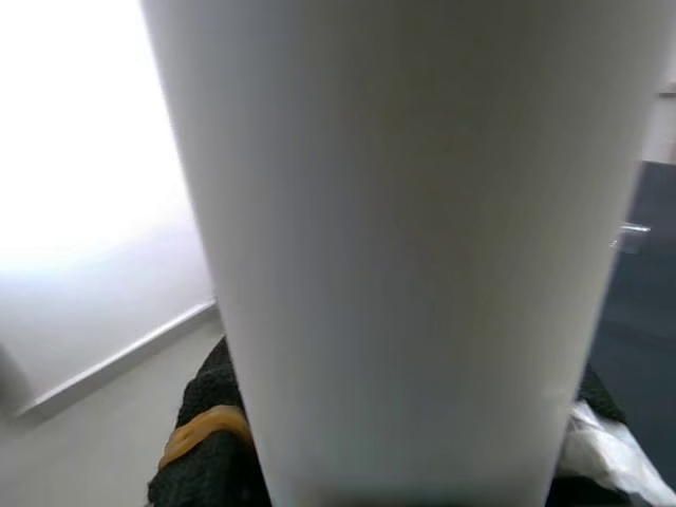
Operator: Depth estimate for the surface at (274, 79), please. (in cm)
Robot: 4.4 cm
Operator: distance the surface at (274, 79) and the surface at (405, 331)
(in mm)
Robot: 32 mm
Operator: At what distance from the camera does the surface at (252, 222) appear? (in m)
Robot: 0.050 m
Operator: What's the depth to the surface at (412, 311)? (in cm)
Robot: 5.1 cm
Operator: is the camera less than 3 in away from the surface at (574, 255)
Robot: yes
